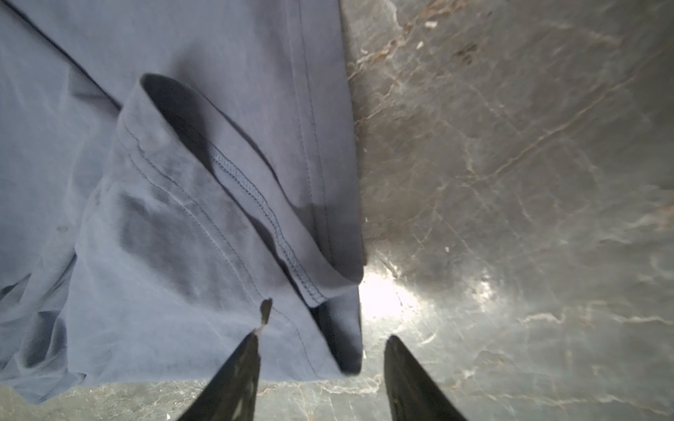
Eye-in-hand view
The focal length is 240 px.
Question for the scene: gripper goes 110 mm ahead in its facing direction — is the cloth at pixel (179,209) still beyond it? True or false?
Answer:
false
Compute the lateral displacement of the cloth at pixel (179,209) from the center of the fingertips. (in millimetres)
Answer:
left: 72 mm
